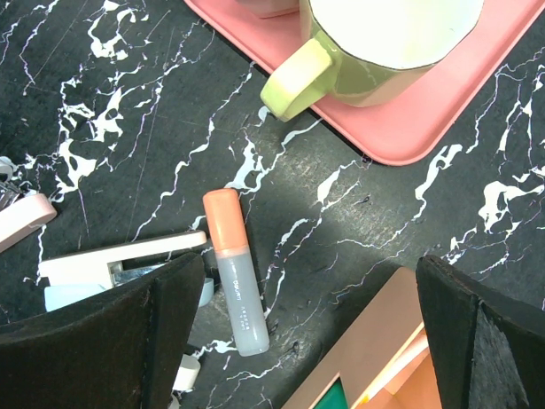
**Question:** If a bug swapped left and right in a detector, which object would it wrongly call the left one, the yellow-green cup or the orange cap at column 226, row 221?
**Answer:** the yellow-green cup

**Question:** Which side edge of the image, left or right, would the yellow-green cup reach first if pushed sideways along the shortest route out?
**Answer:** right

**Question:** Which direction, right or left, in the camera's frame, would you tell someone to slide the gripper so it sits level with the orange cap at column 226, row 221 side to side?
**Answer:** left

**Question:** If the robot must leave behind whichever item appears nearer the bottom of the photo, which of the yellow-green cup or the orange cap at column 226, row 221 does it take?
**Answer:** the yellow-green cup

